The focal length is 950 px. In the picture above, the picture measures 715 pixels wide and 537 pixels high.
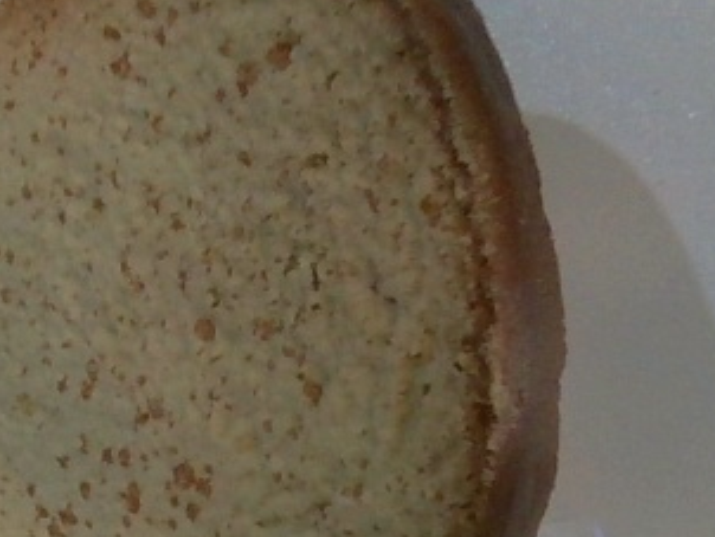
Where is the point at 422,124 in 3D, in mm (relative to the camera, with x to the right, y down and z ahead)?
(7, -16, 110)

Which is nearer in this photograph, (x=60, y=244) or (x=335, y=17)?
(x=335, y=17)

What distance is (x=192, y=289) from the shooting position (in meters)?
0.13

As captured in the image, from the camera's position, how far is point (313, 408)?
121 millimetres

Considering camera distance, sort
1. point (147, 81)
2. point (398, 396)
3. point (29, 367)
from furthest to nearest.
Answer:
1. point (29, 367)
2. point (147, 81)
3. point (398, 396)

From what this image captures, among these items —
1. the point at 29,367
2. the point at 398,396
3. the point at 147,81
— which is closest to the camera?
the point at 398,396

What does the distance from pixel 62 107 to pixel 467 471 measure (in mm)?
86

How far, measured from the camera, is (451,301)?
0.11 meters

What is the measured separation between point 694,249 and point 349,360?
0.247 ft

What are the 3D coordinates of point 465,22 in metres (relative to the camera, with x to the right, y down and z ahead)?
(0.013, -0.029, 0.115)

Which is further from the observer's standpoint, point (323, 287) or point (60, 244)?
point (60, 244)

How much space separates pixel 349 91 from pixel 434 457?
4.5cm

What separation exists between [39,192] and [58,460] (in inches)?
1.76

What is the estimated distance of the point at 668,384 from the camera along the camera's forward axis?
16.4 centimetres

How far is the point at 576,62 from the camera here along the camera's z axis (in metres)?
0.17

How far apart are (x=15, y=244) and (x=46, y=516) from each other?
47 millimetres

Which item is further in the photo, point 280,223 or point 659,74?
point 659,74

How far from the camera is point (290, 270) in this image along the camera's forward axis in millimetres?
123

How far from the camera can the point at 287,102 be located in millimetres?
121

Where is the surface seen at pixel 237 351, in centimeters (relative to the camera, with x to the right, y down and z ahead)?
(-1.6, 1.1, 12.8)

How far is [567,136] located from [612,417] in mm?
50

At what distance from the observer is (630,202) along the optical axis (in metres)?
0.17

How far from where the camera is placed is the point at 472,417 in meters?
0.11
